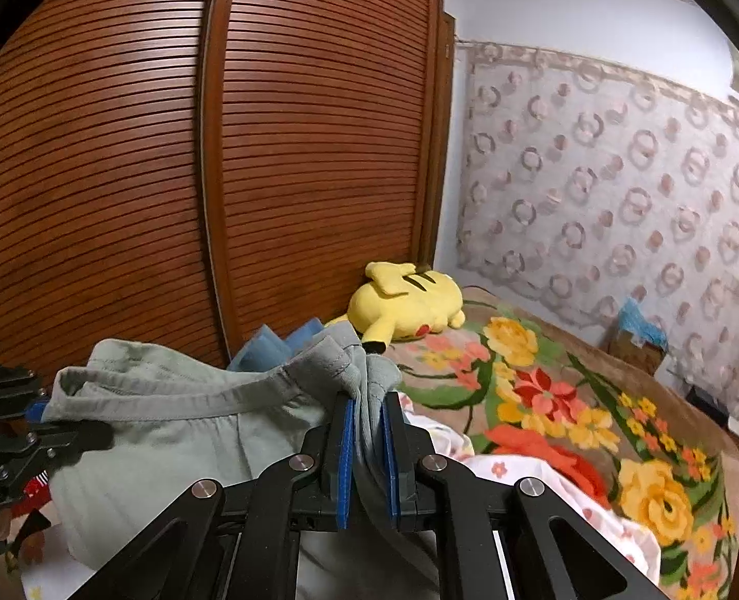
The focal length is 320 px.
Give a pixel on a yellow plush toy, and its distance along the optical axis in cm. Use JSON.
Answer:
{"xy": [410, 299], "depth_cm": 88.0}

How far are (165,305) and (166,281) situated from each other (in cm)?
5.8

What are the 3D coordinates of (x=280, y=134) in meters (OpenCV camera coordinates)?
(-0.194, -0.371, 0.619)

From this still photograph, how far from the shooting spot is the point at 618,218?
1217 mm

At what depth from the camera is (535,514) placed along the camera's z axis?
4.9 cm

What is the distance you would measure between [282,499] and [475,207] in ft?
6.551

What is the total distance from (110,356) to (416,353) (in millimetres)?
767

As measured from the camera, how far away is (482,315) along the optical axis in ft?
3.472

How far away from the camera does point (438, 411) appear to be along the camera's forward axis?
0.662 m

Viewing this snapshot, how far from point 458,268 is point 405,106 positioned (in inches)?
54.35

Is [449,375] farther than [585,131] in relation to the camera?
No

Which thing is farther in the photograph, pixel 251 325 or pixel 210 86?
pixel 251 325

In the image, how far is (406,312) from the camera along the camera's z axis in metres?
0.847

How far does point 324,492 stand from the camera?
2.54 inches

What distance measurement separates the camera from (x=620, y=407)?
687 millimetres

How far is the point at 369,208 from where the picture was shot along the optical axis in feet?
2.926

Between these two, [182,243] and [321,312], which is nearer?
[182,243]

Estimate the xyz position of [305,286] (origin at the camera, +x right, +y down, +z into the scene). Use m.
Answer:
(-0.170, -0.036, 0.832)

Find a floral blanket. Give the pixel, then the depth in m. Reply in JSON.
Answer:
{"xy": [574, 397], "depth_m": 0.746}
